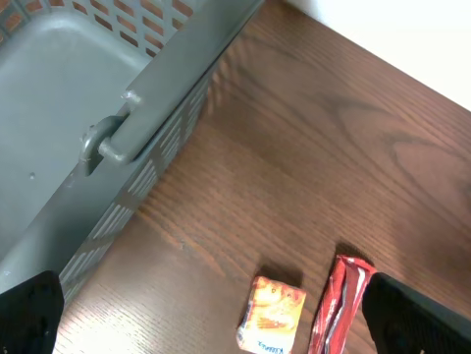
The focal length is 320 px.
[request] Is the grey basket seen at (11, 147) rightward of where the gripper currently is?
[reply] No.
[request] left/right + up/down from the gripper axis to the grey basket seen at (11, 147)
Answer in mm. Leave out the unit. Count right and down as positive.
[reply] (-232, 58)
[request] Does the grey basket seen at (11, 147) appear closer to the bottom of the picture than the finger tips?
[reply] No.
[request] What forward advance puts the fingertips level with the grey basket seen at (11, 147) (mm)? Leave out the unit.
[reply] 273
